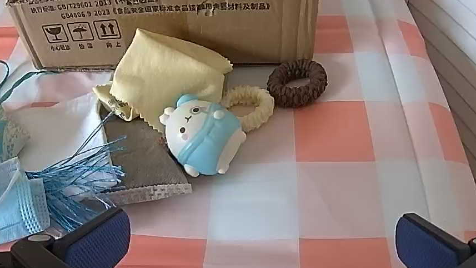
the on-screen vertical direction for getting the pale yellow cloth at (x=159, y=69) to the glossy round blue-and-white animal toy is down
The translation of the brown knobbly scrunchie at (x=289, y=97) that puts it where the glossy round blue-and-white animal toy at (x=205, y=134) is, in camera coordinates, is 5.4 cm to the left, 2.6 cm down and 5.7 cm back.
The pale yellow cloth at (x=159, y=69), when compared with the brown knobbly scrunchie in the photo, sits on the left.
